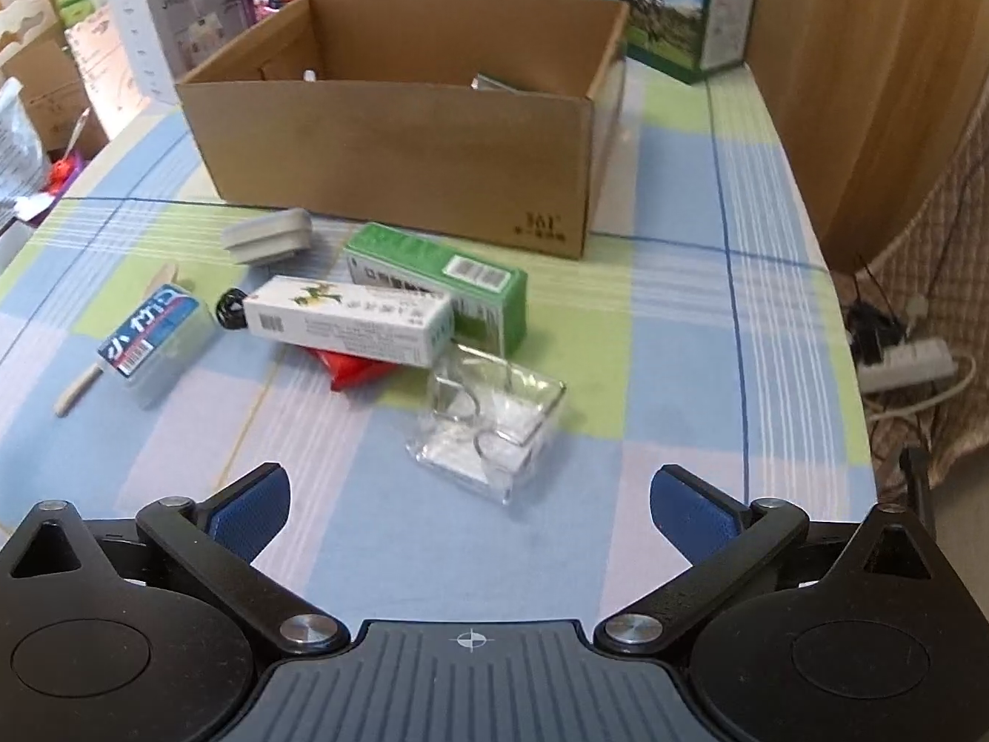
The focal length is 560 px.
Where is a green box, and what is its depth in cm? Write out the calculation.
Location: (383, 256)
Opposite edges: (346, 257), (525, 318)
Size in pixels = sqrt((525 - 346)**2 + (318 - 257)**2) = 189 px
Real size ~ 11.9 cm
Distance from the camera = focal length * real size / size in pixels = 560 * 11.9 / 189 = 35.3 cm
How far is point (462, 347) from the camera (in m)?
0.32
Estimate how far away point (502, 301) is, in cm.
30.4
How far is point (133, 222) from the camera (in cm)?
47.3
